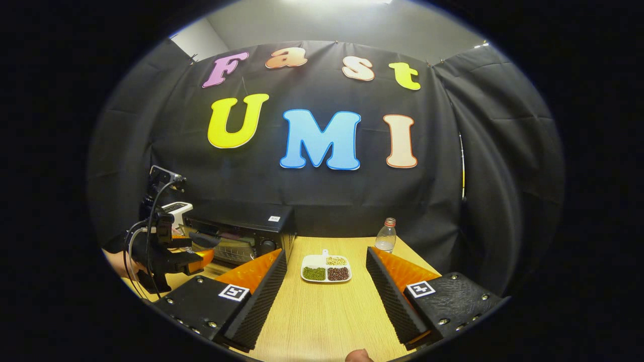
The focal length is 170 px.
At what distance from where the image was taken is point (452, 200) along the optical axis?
2.172ft

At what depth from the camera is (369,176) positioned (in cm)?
66.9

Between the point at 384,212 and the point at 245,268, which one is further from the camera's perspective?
the point at 384,212

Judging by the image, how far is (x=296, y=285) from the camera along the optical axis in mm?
360

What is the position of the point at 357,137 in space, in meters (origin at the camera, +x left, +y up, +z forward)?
(-0.146, 0.231, 0.654)

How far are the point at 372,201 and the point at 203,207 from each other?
0.680 meters

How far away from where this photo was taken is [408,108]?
25.82 inches

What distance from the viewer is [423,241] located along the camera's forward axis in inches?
26.94

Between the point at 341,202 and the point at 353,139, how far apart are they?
312mm

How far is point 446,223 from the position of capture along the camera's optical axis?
66.9 centimetres

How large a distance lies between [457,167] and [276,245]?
0.951m

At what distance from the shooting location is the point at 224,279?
2.99 inches

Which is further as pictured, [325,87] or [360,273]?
[325,87]

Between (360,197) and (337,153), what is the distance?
0.234 m

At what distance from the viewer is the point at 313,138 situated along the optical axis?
2.097 ft

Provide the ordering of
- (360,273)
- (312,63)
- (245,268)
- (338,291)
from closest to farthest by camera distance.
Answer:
(245,268) < (338,291) < (360,273) < (312,63)

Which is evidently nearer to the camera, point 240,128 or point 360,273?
point 360,273

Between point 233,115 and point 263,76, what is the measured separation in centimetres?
28.5

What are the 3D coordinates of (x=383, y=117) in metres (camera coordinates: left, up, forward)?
(-0.277, 0.350, 0.652)

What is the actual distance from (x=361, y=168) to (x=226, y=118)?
0.694m

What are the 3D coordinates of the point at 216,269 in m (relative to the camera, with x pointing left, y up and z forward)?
(0.332, -0.300, 0.347)

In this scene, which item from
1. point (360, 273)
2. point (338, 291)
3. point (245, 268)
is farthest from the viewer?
point (360, 273)

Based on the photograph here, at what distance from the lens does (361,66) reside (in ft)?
2.089
